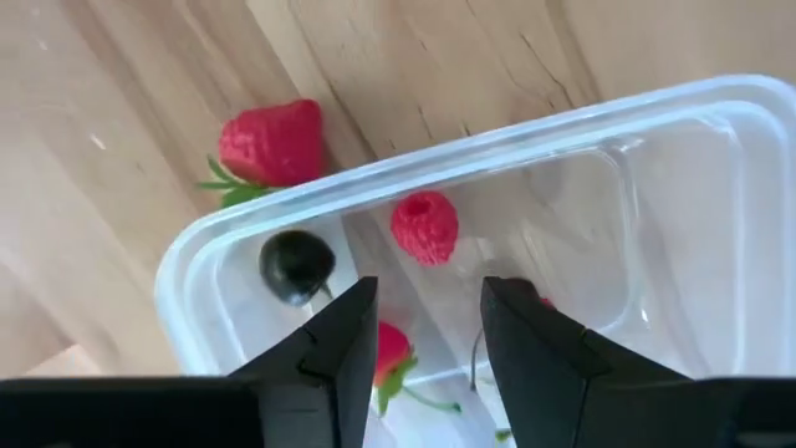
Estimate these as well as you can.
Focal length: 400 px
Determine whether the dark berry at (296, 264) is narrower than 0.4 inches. no
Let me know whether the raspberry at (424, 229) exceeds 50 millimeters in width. no
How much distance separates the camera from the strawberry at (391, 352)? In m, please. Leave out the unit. 0.150
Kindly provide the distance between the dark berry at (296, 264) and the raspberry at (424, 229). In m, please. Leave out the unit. 0.042
